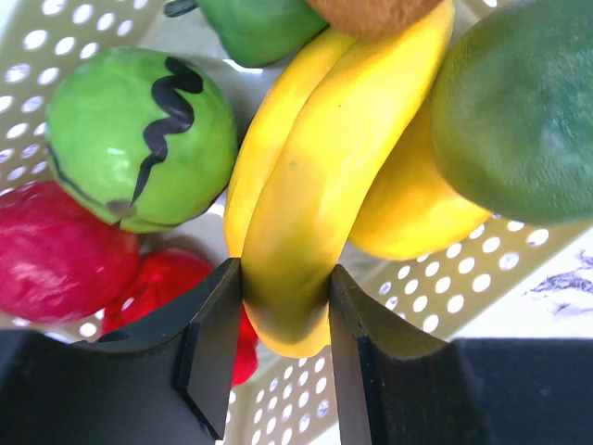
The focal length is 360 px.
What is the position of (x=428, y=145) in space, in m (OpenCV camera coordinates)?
(0.057, -0.036, 0.158)

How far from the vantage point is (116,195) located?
5.46 inches

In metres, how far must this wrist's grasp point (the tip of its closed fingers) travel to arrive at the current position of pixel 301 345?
0.031

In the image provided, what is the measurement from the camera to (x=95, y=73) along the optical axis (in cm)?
13.3

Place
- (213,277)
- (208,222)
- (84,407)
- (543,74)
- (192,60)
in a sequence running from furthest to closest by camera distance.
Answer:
(208,222), (192,60), (213,277), (543,74), (84,407)

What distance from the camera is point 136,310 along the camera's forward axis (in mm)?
183

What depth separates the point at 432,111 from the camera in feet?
0.394

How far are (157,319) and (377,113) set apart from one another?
85mm

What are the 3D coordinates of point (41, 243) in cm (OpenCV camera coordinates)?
(-11.6, 0.7, 16.1)

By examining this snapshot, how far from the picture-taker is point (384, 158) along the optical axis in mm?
119

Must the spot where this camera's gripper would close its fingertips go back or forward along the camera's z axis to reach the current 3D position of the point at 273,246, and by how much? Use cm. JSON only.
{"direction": "back", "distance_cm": 2.6}

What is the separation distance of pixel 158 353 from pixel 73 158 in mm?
106

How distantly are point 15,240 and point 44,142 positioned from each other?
0.176 ft

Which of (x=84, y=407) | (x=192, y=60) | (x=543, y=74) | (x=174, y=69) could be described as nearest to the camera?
(x=84, y=407)

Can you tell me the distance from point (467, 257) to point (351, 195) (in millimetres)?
91

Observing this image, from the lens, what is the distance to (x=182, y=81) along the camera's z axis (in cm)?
14.4

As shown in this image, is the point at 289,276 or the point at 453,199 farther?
the point at 453,199

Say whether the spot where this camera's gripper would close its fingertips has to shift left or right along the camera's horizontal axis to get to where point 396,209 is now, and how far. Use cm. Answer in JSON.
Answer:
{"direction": "right", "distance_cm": 5.2}

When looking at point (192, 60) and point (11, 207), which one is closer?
point (11, 207)

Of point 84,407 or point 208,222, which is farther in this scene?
point 208,222

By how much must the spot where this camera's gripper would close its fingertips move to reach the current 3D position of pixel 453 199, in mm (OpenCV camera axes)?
(74, -31, 9)

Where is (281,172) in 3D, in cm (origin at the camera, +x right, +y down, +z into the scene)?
(-0.6, -1.8, 11.9)

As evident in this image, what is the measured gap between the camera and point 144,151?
0.133 m

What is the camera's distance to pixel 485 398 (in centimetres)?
3.2

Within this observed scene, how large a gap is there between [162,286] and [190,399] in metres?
0.117

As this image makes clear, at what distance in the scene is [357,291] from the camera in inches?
4.28

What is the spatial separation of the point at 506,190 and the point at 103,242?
6.80 inches
